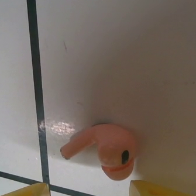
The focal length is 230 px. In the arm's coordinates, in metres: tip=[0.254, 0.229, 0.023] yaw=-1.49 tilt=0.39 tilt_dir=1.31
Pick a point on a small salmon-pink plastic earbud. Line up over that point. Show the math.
Small salmon-pink plastic earbud: at (110, 148)
Spot straight below the gripper: (98, 176)
Error right in the picture ≈ 0.008 m
Error up in the picture ≈ 0.021 m
Picture right, in the arm's axes = (cos(yaw), sin(yaw)) = (cos(-1.49), sin(-1.49)) = (0.081, -0.997)
Picture up, in the arm's axes = (-sin(yaw), cos(yaw)) = (0.997, 0.081)
Move = error right * picture right + error up * picture up = 0.008 * (0.081, -0.997) + 0.021 * (0.997, 0.081) = (0.022, -0.006) m
Goal = tip + move = (0.254, 0.229) + (0.022, -0.006) = (0.276, 0.223) m
Length of the move = sqrt(0.022^2 + (-0.006)^2) = 0.023 m
Lined up to begin with (within 0.02 m)? 0.023 >= 0.02, so no
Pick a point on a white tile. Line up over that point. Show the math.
White tile: at (177, 54)
Spot straight below the gripper: (98, 176)
Error right in the picture ≈ 0.027 m
Error up in the picture ≈ 0.054 m
Picture right, in the arm's axes = (cos(yaw), sin(yaw)) = (cos(-1.49), sin(-1.49)) = (0.081, -0.997)
Picture up, in the arm's axes = (-sin(yaw), cos(yaw)) = (0.997, 0.081)
Move = error right * picture right + error up * picture up = 0.027 * (0.081, -0.997) + 0.054 * (0.997, 0.081) = (0.056, -0.023) m
Goal = tip + move = (0.254, 0.229) + (0.056, -0.023) = (0.310, 0.206) m
Length of the move = sqrt(0.056^2 + (-0.023)^2) = 0.061 m
Lined up to begin with (within 0.02 m)? 0.061 >= 0.02, so no
